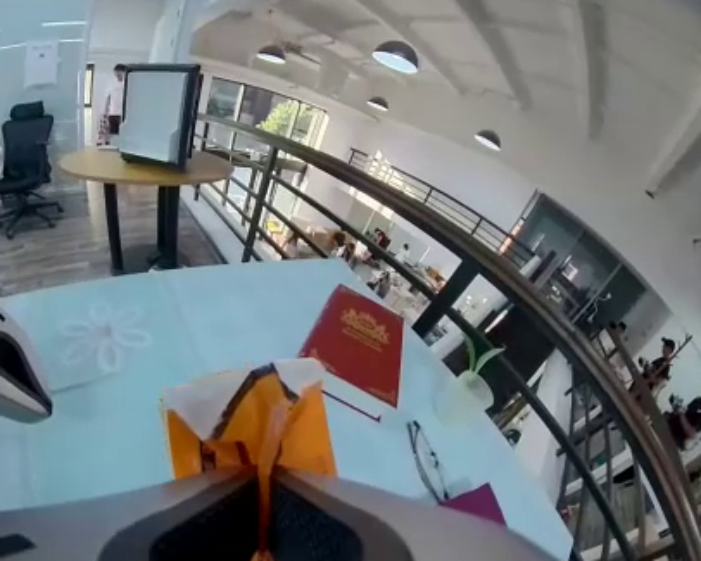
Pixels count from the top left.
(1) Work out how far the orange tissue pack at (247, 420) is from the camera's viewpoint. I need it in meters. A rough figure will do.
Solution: About 0.1 m.
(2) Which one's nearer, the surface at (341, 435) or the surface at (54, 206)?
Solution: The surface at (341, 435) is closer to the camera.
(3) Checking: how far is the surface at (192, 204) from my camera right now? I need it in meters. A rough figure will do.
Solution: Depth: 2.4 m.
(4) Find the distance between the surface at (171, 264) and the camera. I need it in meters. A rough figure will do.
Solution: The camera is 1.4 m from the surface at (171, 264).
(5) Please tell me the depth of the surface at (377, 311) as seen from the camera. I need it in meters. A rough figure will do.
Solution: 0.6 m from the camera.
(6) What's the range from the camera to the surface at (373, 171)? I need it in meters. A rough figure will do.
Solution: Roughly 6.6 m from the viewpoint.
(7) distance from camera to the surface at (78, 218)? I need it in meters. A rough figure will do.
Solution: Roughly 1.6 m.
